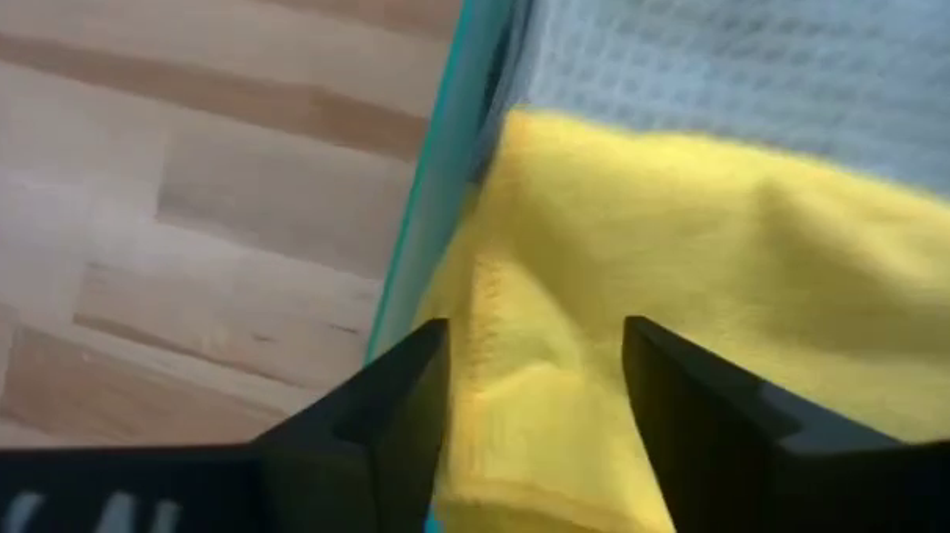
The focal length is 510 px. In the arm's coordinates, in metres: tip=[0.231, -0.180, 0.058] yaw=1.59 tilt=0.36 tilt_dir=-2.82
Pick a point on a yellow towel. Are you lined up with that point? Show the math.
Yellow towel: at (720, 282)
Going straight down, the gripper lands at: (544, 326)
Gap right in the image ≈ 0.044 m
Gap up in the image ≈ 0.011 m
Image right, in the arm's axes = (cos(yaw), sin(yaw)) = (cos(1.59), sin(1.59)) = (-0.019, 1.000)
Image up, in the arm's axes = (-sin(yaw), cos(yaw)) = (-1.000, -0.019)
Move = gap right * image right + gap up * image up = 0.044 * (-0.019, 1.000) + 0.011 * (-1.000, -0.019) = (-0.012, 0.044) m
Target = tip + move = (0.231, -0.180) + (-0.012, 0.044) = (0.219, -0.136) m
Distance to move = sqrt((-0.012)^2 + 0.044^2) = 0.046 m
Lined up (within 0.02 m)? 0.046 >= 0.02, so no
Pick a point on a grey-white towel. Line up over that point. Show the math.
Grey-white towel: at (736, 63)
Going straight down, the gripper lands at: (544, 326)
Gap right in the image ≈ 0.050 m
Gap up in the image ≈ 0.068 m
Image right, in the arm's axes = (cos(yaw), sin(yaw)) = (cos(1.59), sin(1.59)) = (-0.019, 1.000)
Image up, in the arm's axes = (-sin(yaw), cos(yaw)) = (-1.000, -0.019)
Move = gap right * image right + gap up * image up = 0.050 * (-0.019, 1.000) + 0.068 * (-1.000, -0.019) = (-0.069, 0.049) m
Target = tip + move = (0.231, -0.180) + (-0.069, 0.049) = (0.162, -0.131) m
Distance to move = sqrt((-0.069)^2 + 0.049^2) = 0.085 m
Lined up before moving (within 0.02 m)? 0.085 >= 0.02, so no
